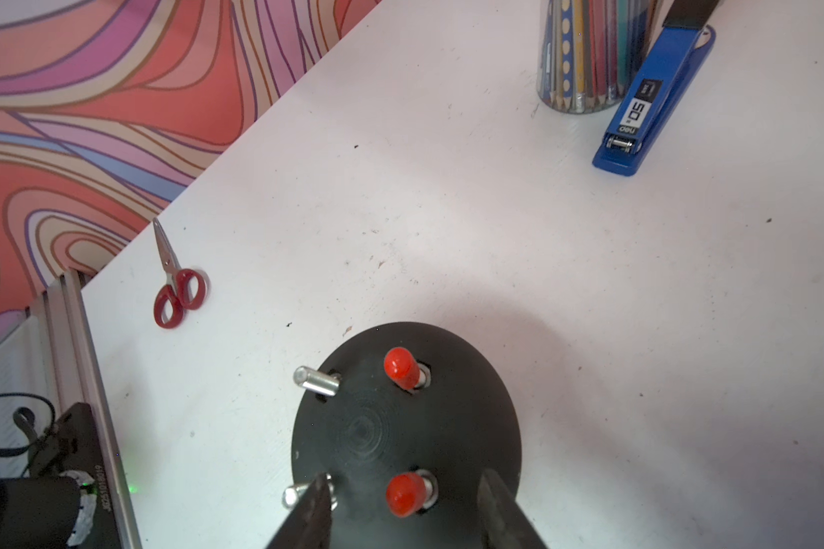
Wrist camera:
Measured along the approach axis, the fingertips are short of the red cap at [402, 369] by 39 mm.
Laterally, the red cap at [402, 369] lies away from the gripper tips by 3 mm to the left.
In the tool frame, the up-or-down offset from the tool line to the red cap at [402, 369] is 9 mm up.
